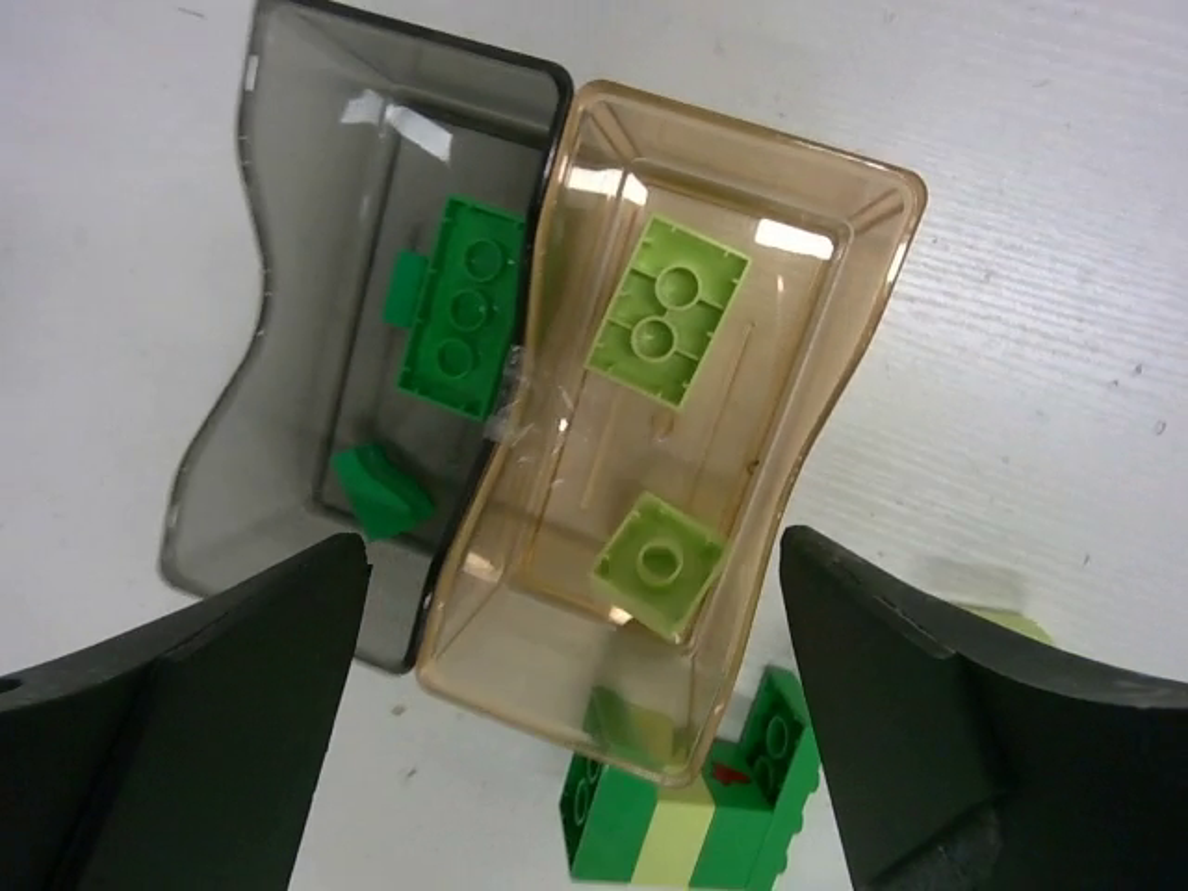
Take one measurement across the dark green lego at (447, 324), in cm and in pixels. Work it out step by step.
True size ≈ 6.3 cm
Endpoints: (429, 400), (477, 203)
Size in pixels = √((477 - 429)² + (400 - 203)²) = 203 px
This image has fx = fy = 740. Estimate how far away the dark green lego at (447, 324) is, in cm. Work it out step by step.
Depth = focal length × true size / size in pixels = 740 × 6.3 / 203 = 23.0 cm
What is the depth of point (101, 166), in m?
0.26
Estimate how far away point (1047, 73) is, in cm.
20.0
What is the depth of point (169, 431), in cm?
27.1
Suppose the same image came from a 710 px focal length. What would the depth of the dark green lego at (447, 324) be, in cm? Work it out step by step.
Depth = focal length × true size / size in pixels = 710 × 6.3 / 203 = 22.0 cm
